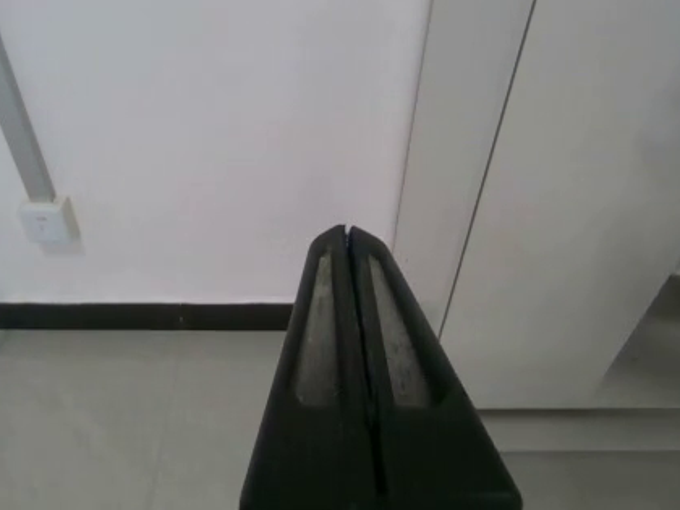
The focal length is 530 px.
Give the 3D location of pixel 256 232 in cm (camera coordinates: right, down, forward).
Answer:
(-12.6, -3.3, 77.2)

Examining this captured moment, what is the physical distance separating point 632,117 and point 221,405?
2.117ft

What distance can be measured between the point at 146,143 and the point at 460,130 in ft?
1.318

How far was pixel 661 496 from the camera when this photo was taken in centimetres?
76.0

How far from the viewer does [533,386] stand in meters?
0.666

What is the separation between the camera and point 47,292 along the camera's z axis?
2.661 ft

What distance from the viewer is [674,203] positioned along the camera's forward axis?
0.490m

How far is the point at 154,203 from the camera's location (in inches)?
28.57

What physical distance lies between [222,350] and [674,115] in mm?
682

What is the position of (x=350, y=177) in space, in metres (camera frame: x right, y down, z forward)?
(0.012, -0.106, 0.728)

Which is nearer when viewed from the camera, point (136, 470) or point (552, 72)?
point (552, 72)

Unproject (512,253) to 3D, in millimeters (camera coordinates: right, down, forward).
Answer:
(161, -1, 508)

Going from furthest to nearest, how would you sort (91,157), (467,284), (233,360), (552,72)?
(233,360) → (91,157) → (467,284) → (552,72)

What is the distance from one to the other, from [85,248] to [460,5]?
605mm

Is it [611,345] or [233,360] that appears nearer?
[611,345]

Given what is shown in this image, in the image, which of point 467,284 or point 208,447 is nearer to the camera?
point 467,284

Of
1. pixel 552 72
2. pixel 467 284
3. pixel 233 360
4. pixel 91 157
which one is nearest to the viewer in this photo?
pixel 552 72

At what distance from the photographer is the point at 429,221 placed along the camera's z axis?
1.987 feet

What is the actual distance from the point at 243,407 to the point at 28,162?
1.502ft

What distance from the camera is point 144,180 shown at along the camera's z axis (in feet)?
2.297

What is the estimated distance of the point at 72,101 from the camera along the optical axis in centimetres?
62.3

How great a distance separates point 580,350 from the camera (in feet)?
2.041

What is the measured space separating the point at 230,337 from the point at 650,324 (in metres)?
0.650
